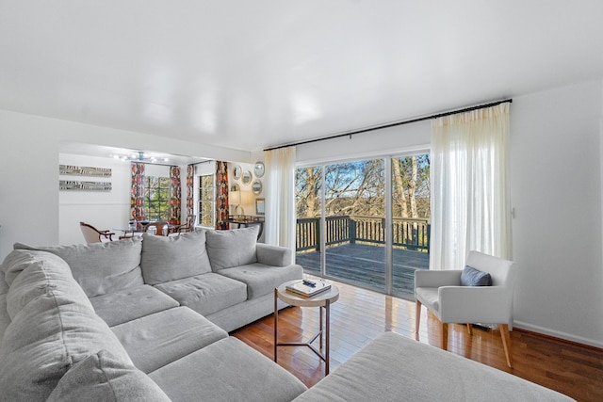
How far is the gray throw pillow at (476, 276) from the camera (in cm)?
231.2
